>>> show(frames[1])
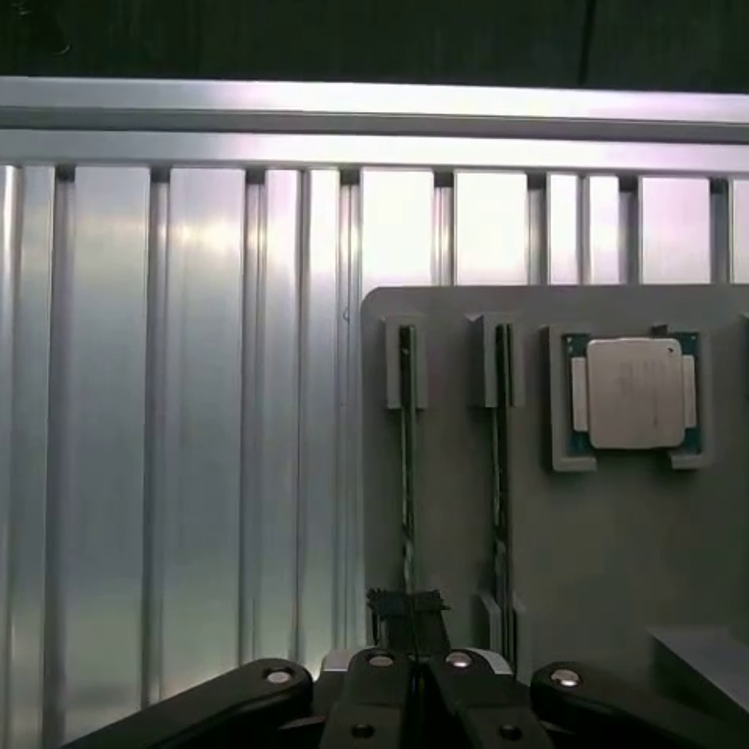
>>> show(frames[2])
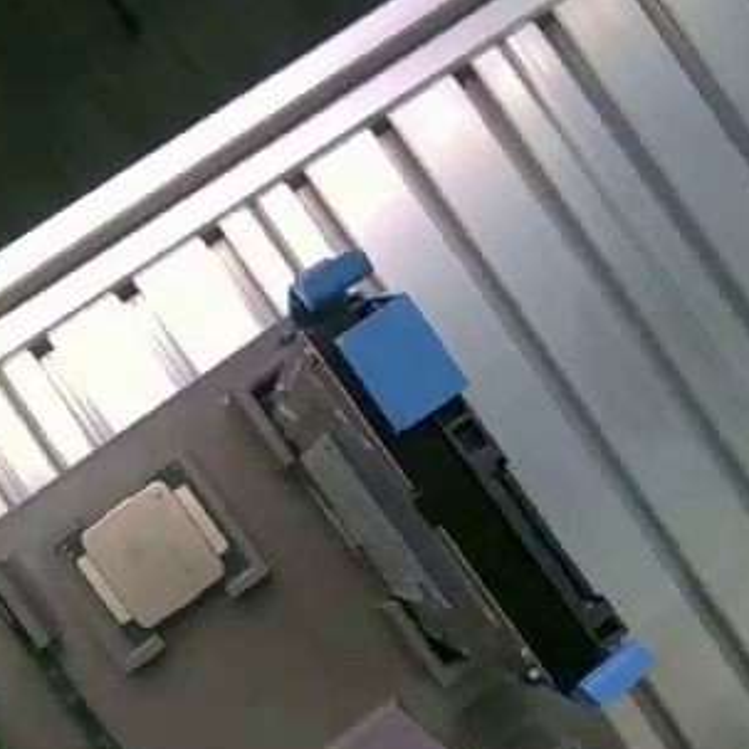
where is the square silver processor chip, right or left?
Left
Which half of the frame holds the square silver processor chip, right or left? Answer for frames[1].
Right
